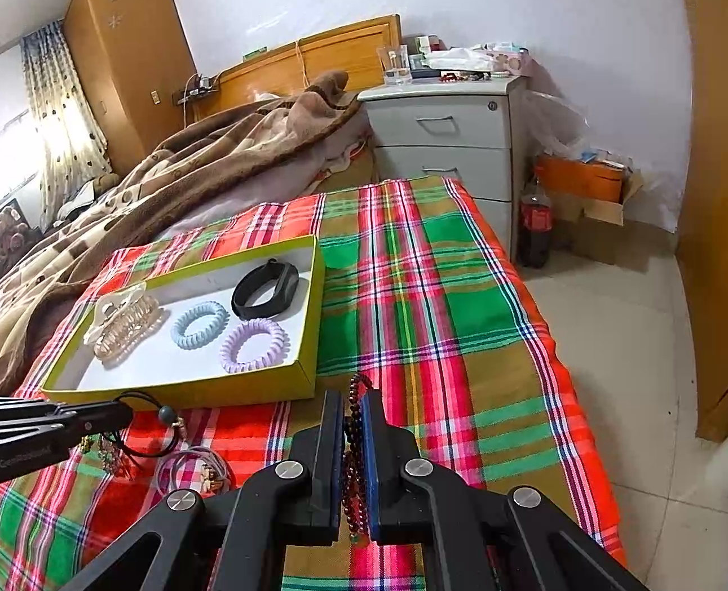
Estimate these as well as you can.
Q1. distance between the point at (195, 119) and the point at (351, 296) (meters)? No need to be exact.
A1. 2.20 m.

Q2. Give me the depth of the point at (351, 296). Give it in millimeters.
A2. 278 mm.

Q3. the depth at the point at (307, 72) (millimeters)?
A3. 1283 mm.

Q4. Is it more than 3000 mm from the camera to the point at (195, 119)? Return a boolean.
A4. False

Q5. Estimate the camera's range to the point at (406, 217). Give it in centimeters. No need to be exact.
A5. 36 cm.

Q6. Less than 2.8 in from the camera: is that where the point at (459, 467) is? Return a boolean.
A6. False

